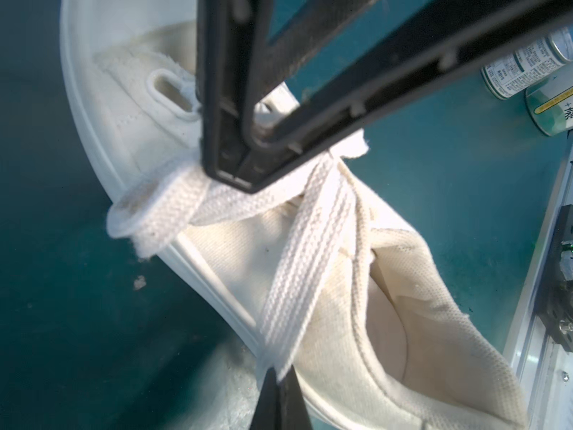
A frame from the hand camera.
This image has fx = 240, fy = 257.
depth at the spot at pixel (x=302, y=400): 7.0 cm
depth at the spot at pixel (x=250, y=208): 7.4 cm
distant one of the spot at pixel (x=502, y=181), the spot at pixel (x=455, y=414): the spot at pixel (x=502, y=181)
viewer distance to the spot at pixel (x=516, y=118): 35.1 cm
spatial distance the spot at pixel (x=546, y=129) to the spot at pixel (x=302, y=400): 50.9 cm
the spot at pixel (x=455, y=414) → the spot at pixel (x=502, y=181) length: 30.7 cm
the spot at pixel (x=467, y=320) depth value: 9.2 cm
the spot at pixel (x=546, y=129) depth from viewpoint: 37.1 cm
